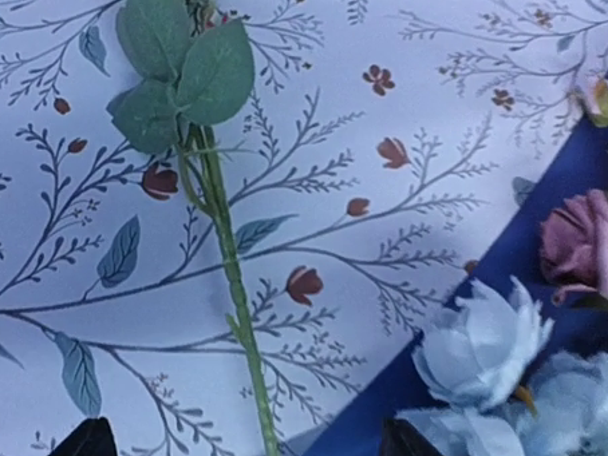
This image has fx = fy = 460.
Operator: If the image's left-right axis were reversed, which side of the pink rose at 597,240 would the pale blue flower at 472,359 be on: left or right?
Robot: right
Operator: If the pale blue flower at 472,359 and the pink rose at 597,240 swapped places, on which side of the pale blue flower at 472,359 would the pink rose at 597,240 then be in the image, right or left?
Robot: left
